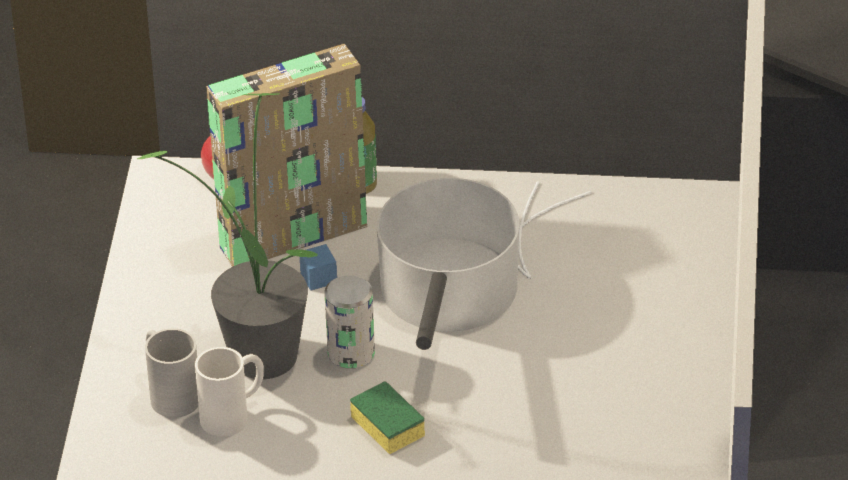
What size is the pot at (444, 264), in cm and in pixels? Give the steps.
Physical span ≈ 19.3 cm
Edge pixels: (379, 264), (517, 264)
Span in pixels = 517 − 379 = 138 px
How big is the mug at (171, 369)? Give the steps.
Physical span ≈ 12.2 cm
Edge pixels: (170, 328), (173, 417)
Span in pixels = √((173 − 170)² + (417 − 328)²) = 89 px
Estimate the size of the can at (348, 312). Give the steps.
Physical span ≈ 13.3 cm
Edge pixels: (347, 275), (351, 368)
Span in pixels = √((351 − 347)² + (368 − 275)²) = 93 px
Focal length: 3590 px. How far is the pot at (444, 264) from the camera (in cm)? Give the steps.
Distance = focal length × physical span ÷ span in pixels = 3590 × 19.3 ÷ 138 = 502.1 cm
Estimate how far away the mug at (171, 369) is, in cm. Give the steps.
Distance = focal length × physical span ÷ span in pixels = 3590 × 12.2 ÷ 89 = 492.1 cm
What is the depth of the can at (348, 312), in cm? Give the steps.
Distance = focal length × physical span ÷ span in pixels = 3590 × 13.3 ÷ 93 = 513.4 cm
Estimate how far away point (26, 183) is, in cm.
657.0
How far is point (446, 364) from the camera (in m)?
4.972
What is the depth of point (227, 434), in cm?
487.4
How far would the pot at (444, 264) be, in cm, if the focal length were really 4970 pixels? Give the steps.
Distance = focal length × physical span ÷ span in pixels = 4970 × 19.3 ÷ 138 = 695.1 cm
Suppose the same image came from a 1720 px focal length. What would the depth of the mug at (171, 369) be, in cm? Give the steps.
Distance = focal length × physical span ÷ span in pixels = 1720 × 12.2 ÷ 89 = 235.8 cm
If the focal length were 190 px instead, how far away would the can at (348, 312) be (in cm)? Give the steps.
Distance = focal length × physical span ÷ span in pixels = 190 × 13.3 ÷ 93 = 27.2 cm
